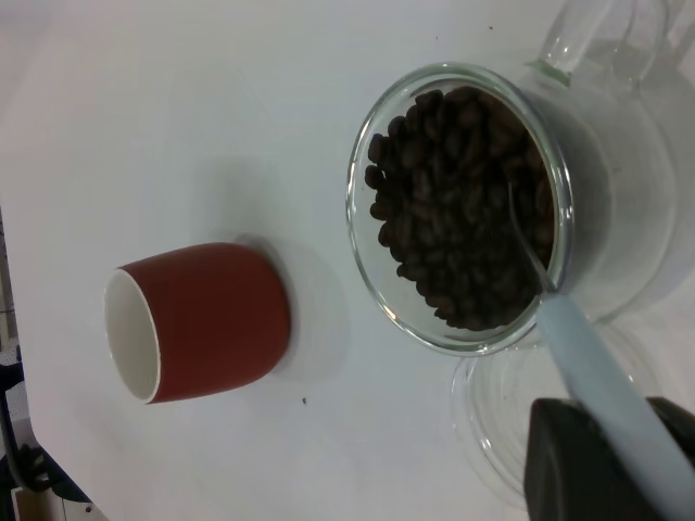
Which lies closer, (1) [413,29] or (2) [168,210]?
(1) [413,29]

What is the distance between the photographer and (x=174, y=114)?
483 mm

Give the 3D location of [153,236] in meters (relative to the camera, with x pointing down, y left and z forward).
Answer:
(-0.025, 0.155, 0.547)

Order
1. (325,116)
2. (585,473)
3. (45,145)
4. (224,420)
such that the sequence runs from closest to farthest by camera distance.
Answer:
(585,473) → (325,116) → (224,420) → (45,145)

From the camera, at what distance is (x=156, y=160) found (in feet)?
1.70

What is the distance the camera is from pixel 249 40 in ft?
1.30

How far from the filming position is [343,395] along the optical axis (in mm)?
385

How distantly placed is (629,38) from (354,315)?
0.20 metres

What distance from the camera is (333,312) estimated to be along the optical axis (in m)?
0.38

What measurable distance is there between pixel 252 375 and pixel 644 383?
234 millimetres

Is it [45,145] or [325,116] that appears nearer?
[325,116]

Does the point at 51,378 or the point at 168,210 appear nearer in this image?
the point at 168,210

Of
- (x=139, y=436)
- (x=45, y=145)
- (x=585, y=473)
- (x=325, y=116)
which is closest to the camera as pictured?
(x=585, y=473)

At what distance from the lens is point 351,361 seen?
1.226 ft

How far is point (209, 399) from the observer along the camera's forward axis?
519 mm

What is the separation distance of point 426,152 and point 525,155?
0.116 feet

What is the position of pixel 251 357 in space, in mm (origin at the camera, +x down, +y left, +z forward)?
(55, 54, 394)

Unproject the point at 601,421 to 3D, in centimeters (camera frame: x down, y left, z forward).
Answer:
(2.8, -4.7, 12.0)

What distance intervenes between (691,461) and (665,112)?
0.500 ft

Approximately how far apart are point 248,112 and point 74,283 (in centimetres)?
40.4

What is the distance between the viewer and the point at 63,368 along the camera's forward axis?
804mm

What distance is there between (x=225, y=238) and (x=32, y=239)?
464mm

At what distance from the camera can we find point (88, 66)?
0.59 m
